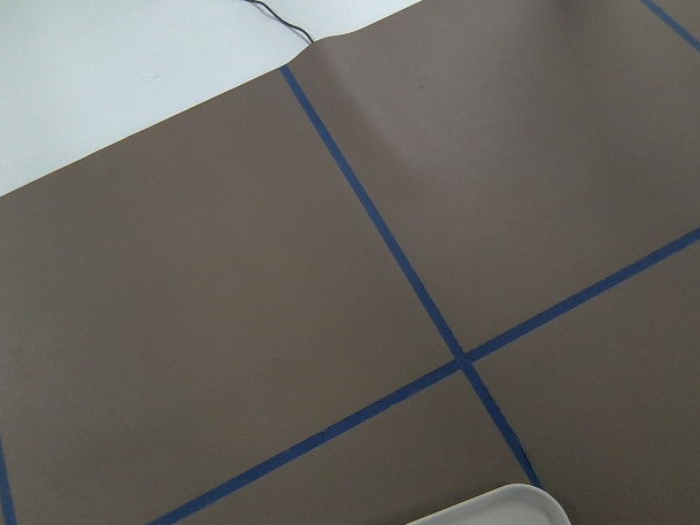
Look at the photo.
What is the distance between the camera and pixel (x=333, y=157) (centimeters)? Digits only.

56.2

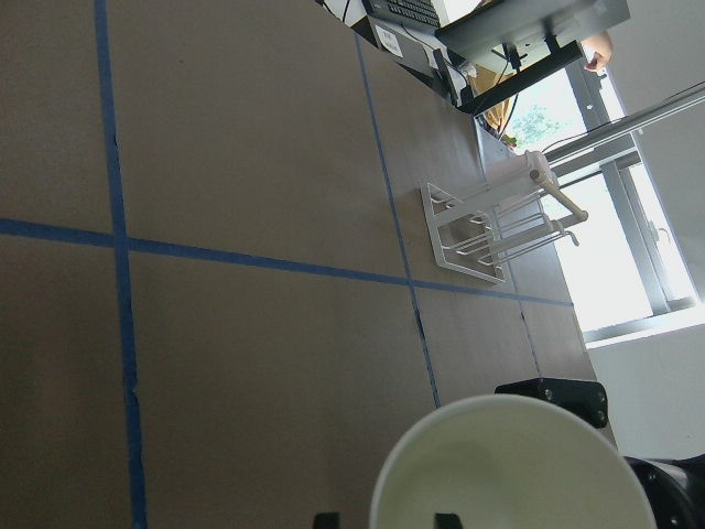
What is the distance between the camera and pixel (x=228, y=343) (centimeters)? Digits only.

40.5

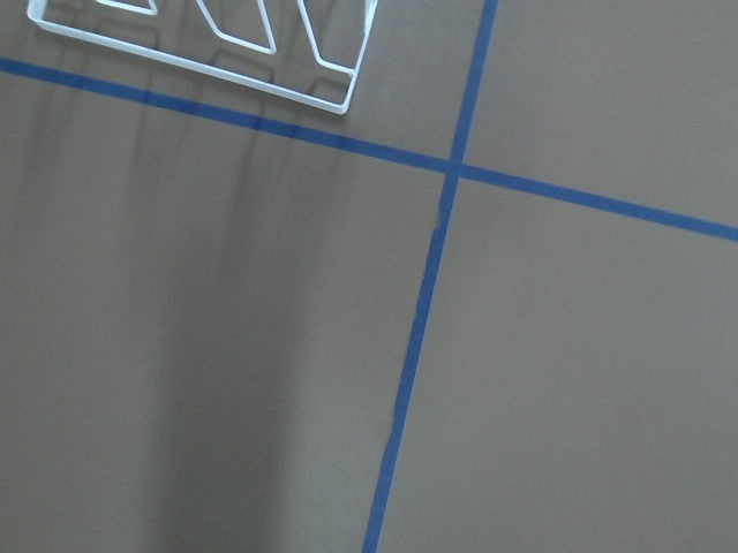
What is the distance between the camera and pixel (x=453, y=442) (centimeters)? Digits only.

38.0

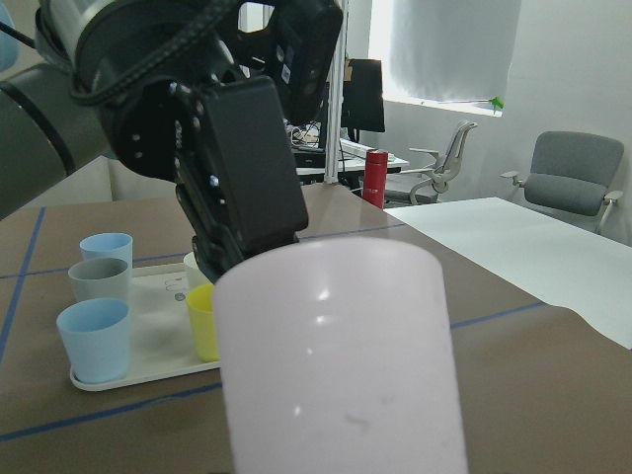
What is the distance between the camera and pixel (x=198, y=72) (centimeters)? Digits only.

21.1

